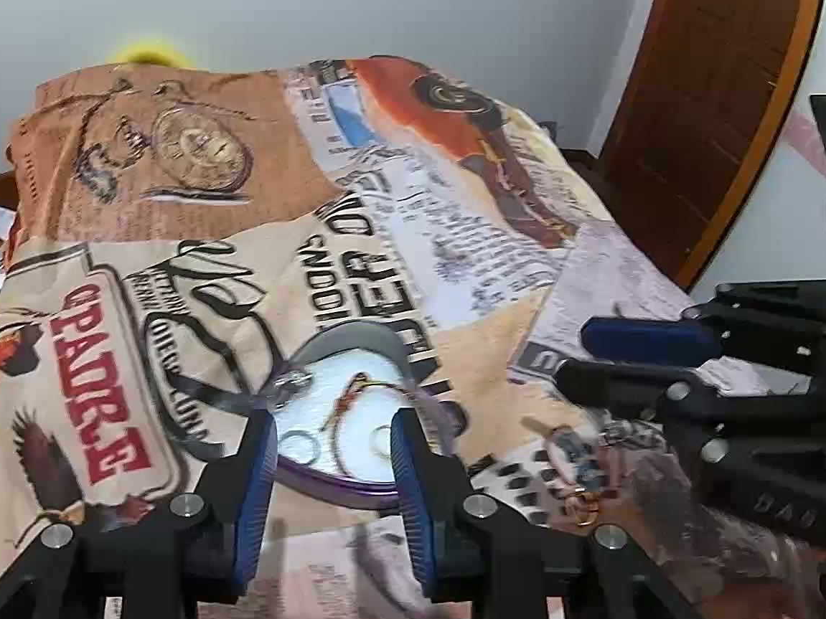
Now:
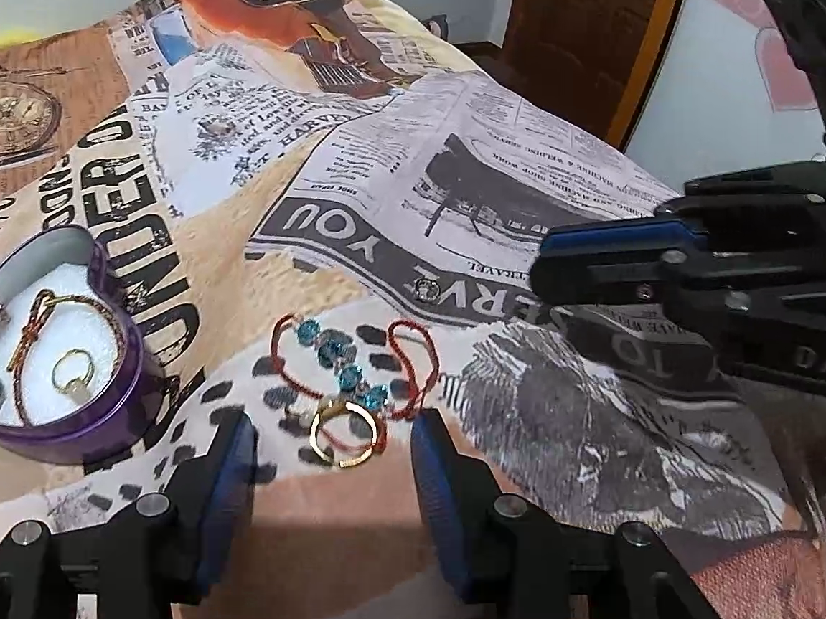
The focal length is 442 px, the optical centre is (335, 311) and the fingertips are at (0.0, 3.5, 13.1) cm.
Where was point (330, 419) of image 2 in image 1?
[573, 493]
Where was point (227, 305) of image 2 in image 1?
[498, 412]
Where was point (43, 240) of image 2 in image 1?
[354, 330]
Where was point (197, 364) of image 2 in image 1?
[480, 449]
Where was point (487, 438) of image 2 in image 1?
[642, 512]
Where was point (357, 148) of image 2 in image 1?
[568, 308]
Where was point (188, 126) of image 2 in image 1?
[420, 239]
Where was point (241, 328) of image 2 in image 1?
[518, 431]
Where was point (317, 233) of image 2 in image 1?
[555, 374]
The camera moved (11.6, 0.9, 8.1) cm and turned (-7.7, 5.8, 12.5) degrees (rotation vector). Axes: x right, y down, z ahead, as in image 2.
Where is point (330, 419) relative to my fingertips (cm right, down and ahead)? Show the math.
Same point in image 1: (573, 493)
Lens distortion: too large to triangulate
Depth ≈ 12.5 cm
Right of the camera = (x − centre x) × depth / focal length = (330 − 335) × 12.5 / 442 = -0.1 cm
Down from the camera = (y − centre y) × depth / focal length = (419 − 311) × 12.5 / 442 = 3.1 cm
From the fingertips = (right, down, depth) − fingertips = (-0.1, 3.1, 12.5) − (0.0, 3.5, 13.1) = (-0.1, -0.4, -0.6) cm
Is that point where the fingertips would close? yes
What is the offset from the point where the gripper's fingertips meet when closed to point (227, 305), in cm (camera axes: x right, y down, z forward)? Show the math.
Same point in image 1: (498, 412)
Lens distortion: too large to triangulate
Depth ≈ 16.2 cm
Right of the camera = (x − centre x) × depth / focal length = (227 − 335) × 16.2 / 442 = -4.0 cm
Down from the camera = (y − centre y) × depth / focal length = (305 − 311) × 16.2 / 442 = -0.2 cm
From the fingertips = (right, down, depth) − fingertips = (-4.0, -0.2, 16.2) − (0.0, 3.5, 13.1) = (-4.0, -3.7, 3.1) cm
Is that point where the fingertips would close? no
